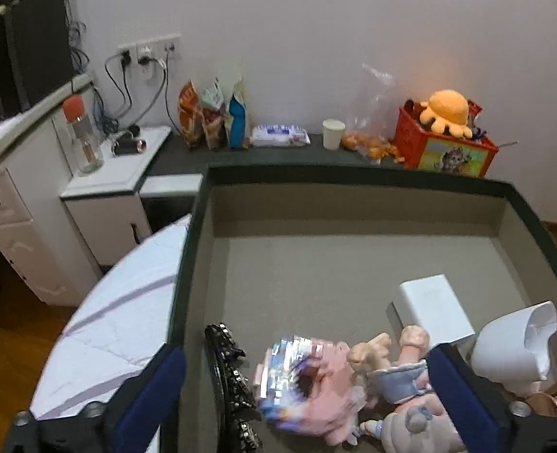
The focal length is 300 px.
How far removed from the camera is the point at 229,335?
16.7 centimetres

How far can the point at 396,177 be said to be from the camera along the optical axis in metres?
0.224

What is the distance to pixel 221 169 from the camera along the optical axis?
214 millimetres

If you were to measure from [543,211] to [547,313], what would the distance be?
1804mm

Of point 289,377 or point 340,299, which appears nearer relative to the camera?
point 289,377

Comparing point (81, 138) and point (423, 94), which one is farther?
point (423, 94)

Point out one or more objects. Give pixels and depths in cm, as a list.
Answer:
- brick donut (307,390): 12.8 cm
- box (350,180): 22.5 cm

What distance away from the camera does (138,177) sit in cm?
81.1

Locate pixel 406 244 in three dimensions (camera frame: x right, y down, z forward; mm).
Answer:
(108, 13, 235)

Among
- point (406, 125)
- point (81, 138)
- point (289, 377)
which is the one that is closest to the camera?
point (289, 377)

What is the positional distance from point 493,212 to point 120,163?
0.978 m

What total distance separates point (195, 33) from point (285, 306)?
978mm

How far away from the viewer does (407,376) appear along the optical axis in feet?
0.378

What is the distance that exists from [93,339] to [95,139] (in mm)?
890

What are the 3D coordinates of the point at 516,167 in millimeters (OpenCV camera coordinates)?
(1130, -328, 1079)

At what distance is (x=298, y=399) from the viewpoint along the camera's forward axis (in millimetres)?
125

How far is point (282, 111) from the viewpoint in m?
1.011

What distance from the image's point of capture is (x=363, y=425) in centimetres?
12.5
